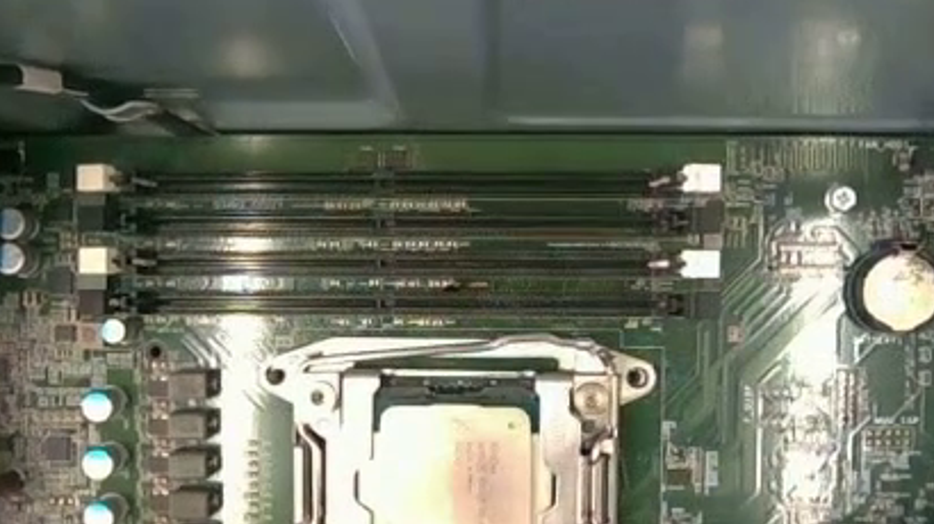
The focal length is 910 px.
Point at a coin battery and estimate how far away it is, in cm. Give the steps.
Location: (894, 288)
Opposite edges: (894, 240), (894, 333)
Apparent span = 333 - 240 = 93 px
Physical span ≈ 2.3 cm
Depth = focal length * physical span / apparent span = 910 * 2.3 / 93 = 22.5 cm
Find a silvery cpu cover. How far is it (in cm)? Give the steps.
Location: (602, 486)
Opposite edges: (292, 482), (616, 482)
Apparent span = 616 - 292 = 324 px
Physical span ≈ 8.2 cm
Depth = focal length * physical span / apparent span = 910 * 8.2 / 324 = 23.0 cm
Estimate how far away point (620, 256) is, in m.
0.230
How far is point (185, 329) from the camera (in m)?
0.236
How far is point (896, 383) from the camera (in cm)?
23.4
